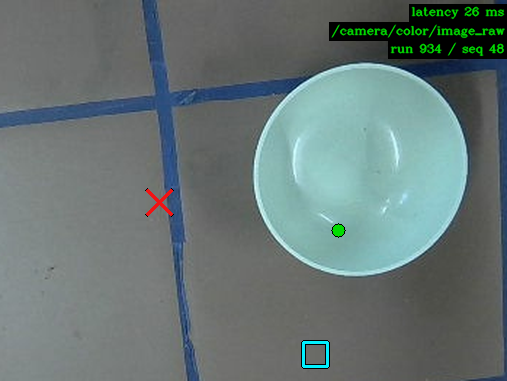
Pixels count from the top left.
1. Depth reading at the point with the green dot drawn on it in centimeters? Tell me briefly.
Around 47.8 centimetres.
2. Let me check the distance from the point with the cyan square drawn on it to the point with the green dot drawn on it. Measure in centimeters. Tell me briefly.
~10.2 centimetres
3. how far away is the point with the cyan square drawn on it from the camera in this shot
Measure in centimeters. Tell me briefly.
It's about 51.4 centimetres away.
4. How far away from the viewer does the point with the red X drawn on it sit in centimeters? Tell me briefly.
It's about 47.9 centimetres away.
